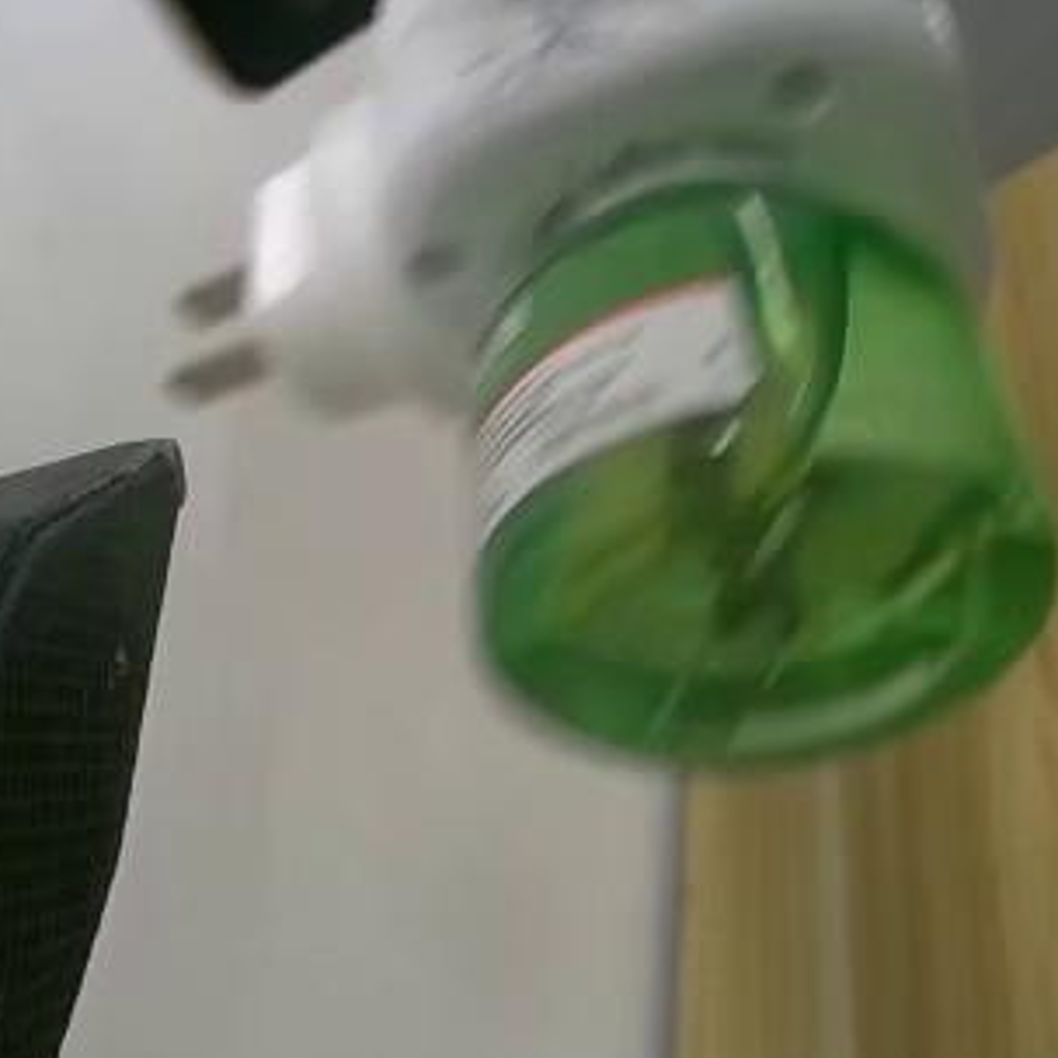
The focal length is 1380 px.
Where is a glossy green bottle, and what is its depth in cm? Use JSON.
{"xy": [784, 443], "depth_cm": 9.2}
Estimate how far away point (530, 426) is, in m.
0.098
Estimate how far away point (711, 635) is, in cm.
10.1
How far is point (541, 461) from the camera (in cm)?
9.5
